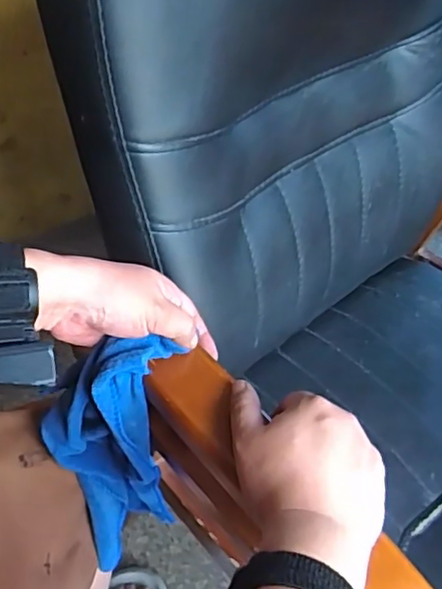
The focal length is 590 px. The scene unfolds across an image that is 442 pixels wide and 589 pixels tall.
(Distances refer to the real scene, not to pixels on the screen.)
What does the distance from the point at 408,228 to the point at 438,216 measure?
4.02 inches

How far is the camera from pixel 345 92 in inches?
24.36

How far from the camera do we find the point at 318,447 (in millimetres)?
368

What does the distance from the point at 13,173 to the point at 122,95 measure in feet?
2.983

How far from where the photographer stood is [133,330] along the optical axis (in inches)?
16.98

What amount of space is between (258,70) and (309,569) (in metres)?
0.384

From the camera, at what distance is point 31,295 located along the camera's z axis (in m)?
0.397

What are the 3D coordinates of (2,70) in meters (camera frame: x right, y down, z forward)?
(-0.401, -0.412, 1.074)

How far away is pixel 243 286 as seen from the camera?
0.569m

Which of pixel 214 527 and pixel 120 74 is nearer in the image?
pixel 120 74

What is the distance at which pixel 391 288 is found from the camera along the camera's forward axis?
0.861m

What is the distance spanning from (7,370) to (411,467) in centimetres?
49.0

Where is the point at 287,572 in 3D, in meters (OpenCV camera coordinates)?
(0.033, 0.137, 0.294)

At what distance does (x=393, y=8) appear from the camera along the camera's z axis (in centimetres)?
58.6

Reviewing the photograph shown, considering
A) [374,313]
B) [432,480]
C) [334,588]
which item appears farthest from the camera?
[374,313]

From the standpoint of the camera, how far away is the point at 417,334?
795 millimetres

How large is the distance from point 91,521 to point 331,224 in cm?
39.4

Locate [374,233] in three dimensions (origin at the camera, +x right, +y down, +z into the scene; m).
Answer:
(0.189, -0.075, 0.729)

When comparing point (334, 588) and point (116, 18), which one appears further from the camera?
point (116, 18)

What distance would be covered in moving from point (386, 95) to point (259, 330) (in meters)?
0.300

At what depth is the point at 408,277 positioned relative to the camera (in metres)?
0.879

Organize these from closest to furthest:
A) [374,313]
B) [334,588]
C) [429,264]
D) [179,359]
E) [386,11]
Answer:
[334,588], [179,359], [386,11], [374,313], [429,264]

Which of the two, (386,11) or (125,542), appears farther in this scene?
(125,542)
